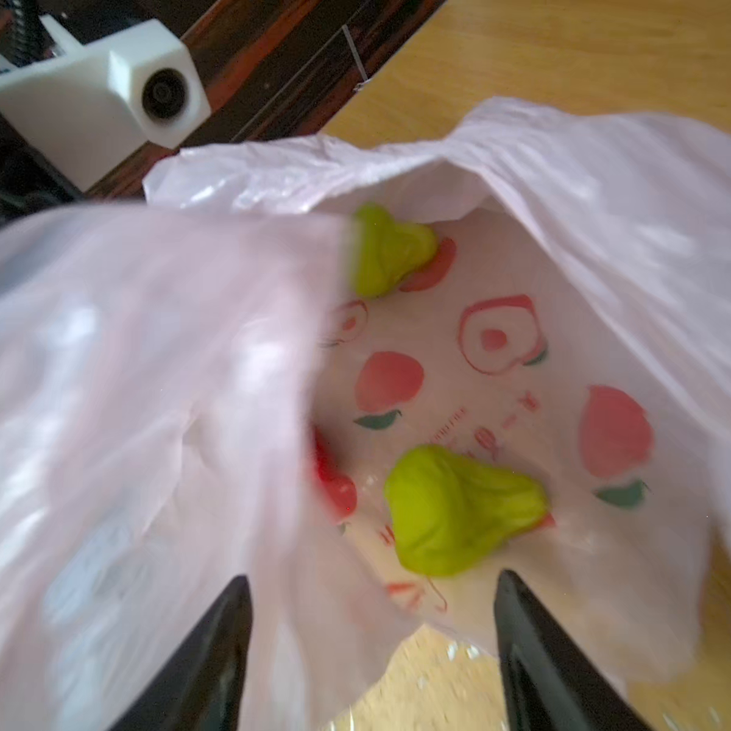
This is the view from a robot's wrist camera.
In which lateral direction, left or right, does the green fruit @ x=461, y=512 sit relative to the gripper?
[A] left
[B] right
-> [B] right
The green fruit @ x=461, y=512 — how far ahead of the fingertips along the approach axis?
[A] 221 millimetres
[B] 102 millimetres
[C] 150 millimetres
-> [B] 102 millimetres
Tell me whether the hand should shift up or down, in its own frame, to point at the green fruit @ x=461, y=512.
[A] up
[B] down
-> [B] down
